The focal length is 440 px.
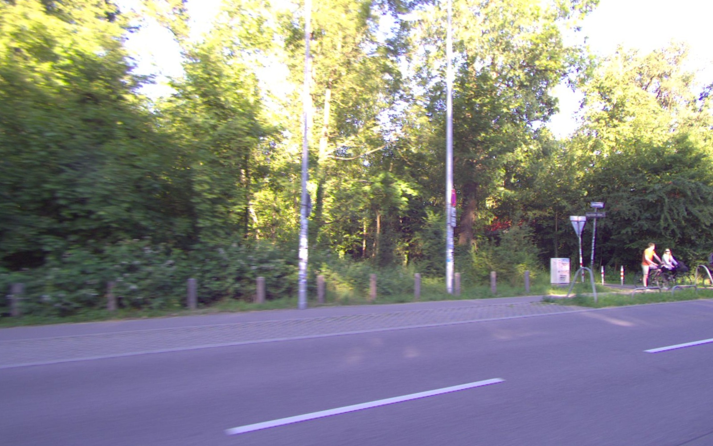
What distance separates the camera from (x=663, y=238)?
22547 millimetres

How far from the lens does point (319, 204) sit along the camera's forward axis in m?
15.7

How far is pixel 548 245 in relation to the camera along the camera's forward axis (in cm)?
3041

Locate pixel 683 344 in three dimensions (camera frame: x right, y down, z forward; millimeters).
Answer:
(4996, 1776, 6359)

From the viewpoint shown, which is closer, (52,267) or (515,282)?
(52,267)

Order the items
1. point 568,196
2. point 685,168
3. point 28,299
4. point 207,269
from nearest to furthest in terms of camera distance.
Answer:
point 28,299 → point 207,269 → point 685,168 → point 568,196

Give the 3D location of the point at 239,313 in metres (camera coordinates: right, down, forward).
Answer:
(-2.55, 1.91, 9.69)

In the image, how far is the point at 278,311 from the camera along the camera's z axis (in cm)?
979

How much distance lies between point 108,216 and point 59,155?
2313 millimetres

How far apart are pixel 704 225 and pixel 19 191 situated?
2784 cm

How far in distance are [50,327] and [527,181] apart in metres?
24.1

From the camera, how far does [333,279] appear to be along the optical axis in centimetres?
1291

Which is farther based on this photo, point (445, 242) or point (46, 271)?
point (445, 242)

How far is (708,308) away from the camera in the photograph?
33.3 feet

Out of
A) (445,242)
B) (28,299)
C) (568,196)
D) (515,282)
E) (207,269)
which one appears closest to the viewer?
(28,299)

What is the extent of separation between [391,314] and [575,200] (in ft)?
76.1

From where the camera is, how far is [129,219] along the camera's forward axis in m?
10.7

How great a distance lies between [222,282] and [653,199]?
2551 centimetres

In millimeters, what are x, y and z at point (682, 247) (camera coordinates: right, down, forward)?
(17025, 1239, 21958)

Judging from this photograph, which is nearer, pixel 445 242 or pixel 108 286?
pixel 108 286

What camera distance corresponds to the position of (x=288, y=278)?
39.6 feet

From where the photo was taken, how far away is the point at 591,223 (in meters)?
27.5

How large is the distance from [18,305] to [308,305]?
19.0 feet
